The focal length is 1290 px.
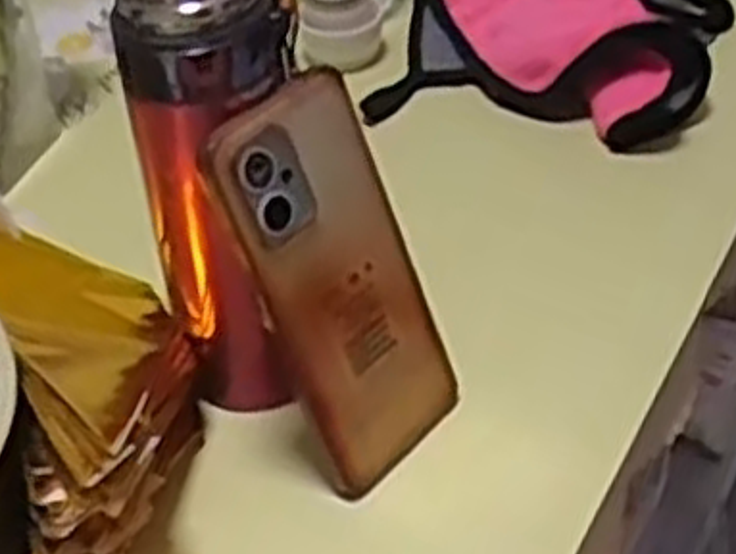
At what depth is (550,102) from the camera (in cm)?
72.8

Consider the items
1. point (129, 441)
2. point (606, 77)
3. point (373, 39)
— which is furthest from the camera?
point (373, 39)

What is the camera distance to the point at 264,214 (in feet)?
1.591

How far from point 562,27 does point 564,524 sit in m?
0.343

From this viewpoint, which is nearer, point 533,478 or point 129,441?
point 129,441

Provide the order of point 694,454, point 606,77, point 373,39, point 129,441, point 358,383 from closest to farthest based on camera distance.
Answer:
point 129,441
point 358,383
point 606,77
point 373,39
point 694,454

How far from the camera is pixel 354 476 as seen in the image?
0.533 meters

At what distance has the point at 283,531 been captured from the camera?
20.73 inches

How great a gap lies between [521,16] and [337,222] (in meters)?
0.324

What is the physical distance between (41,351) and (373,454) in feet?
0.479

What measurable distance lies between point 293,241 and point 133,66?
8.9 centimetres

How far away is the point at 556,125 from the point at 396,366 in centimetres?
22.9

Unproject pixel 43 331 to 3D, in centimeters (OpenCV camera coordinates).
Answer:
(-13.8, 2.3, 55.1)

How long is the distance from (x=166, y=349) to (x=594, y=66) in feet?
0.990

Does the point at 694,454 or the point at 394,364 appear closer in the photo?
the point at 394,364

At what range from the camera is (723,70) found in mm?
843

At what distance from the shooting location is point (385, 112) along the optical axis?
2.479 feet

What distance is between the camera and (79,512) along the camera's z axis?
1.560 ft

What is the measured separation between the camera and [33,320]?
556 millimetres

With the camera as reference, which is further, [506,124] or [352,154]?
[506,124]

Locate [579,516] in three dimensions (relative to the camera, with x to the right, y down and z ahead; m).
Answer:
(0.087, 0.099, 0.537)

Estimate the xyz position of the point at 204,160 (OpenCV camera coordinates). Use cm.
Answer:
(-6.0, -4.3, 47.5)

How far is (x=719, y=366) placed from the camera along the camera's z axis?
3.258 ft
